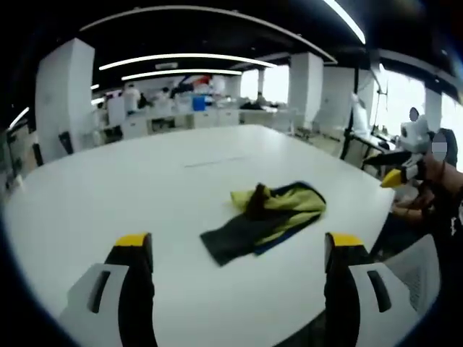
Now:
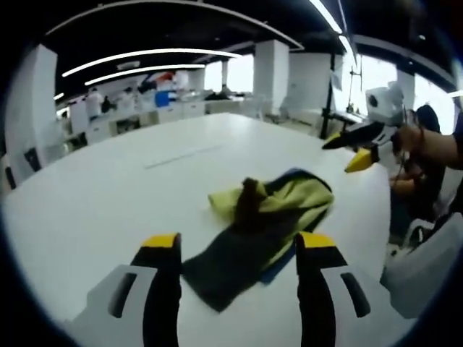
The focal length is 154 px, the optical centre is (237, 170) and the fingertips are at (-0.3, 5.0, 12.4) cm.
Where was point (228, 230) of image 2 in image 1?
[240, 216]
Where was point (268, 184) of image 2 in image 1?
[274, 190]
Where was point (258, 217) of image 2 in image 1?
[263, 211]
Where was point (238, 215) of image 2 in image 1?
[249, 207]
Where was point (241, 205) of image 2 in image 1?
[252, 201]
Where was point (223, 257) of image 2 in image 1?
[232, 232]
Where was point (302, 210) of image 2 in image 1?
[295, 212]
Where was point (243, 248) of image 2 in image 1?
[247, 228]
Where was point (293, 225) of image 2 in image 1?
[285, 221]
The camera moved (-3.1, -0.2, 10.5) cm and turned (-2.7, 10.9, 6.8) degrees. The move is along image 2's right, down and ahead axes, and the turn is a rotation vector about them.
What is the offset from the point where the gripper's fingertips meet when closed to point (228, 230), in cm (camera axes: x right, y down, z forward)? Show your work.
In image 1: (240, 216)
Lens distortion: too large to triangulate
Estimated depth: about 20.9 cm
Right of the camera: about -1.3 cm
Down from the camera: about 8.5 cm
From the fingertips = (right, down, depth) - fingertips = (-1.3, 8.5, 20.9) - (-0.3, 5.0, 12.4) = (-1.0, 3.5, 8.5) cm
Between the fingers? no
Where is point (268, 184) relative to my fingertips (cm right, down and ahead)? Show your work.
In image 1: (274, 190)
Lens distortion: small
With the camera's turn undone = (274, 190) rotated by (2.7, -10.9, -6.8) degrees = (246, 180)
Disparity in x = 246 - 268 = -22 px
Pixels from centre = 246 - 237 = 9 px
Depth = (focal length * move right - pixels from centre * move ahead) / disparity = (154 * (-3.1) - 9 * 10.5) / (-22) = (-477.4 - 94.5) / (-22) = -571.9 / (-22) = 26.0 cm
Right of the camera = (x - centre x) * depth / focal length = (268 - 237) * 26.0 / 154 = 5.2 cm
Down from the camera = (y - centre y) * depth / focal length = (184 - 170) * 26.0 / 154 = 2.4 cm
From the fingertips = (right, down, depth) - fingertips = (5.2, 2.4, 26.0) - (-0.3, 5.0, 12.4) = (5.5, -2.6, 13.6) cm
Between the fingers? no
